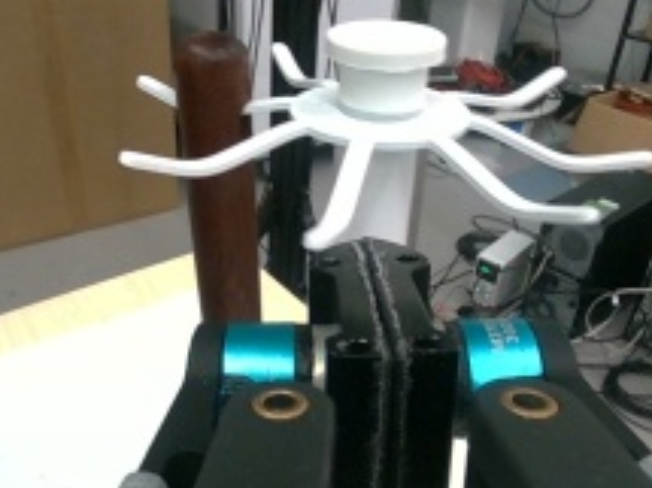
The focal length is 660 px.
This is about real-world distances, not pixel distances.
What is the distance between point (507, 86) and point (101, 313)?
2763 mm

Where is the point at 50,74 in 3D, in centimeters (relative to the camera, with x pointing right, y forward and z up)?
(-79.1, 186.5, 48.4)

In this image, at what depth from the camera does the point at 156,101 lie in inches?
83.04

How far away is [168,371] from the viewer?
668 millimetres

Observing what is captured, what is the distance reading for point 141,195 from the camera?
222.8cm

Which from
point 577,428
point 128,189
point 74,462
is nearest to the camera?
point 577,428

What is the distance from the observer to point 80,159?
2.04 meters

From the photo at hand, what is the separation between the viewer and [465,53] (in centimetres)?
319.8

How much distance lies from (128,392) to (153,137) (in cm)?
164.2

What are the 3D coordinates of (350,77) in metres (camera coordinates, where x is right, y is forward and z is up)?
(0.005, 0.138, 0.034)

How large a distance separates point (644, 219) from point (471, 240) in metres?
0.61

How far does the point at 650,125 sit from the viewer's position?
2510 mm

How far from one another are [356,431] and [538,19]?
375.0 cm

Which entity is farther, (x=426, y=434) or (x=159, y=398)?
(x=159, y=398)

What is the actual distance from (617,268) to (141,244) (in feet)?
4.60

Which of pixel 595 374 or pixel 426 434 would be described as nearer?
pixel 426 434

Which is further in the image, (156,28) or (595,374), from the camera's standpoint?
(156,28)

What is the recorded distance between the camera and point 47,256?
6.523 ft

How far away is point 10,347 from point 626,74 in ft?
10.74

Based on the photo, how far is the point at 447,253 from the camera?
2.24 metres

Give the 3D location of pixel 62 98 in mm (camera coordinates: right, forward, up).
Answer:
(-777, 1917, 426)

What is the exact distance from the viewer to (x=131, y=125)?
209.0 centimetres

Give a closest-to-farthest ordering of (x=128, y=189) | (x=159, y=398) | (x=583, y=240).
(x=159, y=398) < (x=583, y=240) < (x=128, y=189)
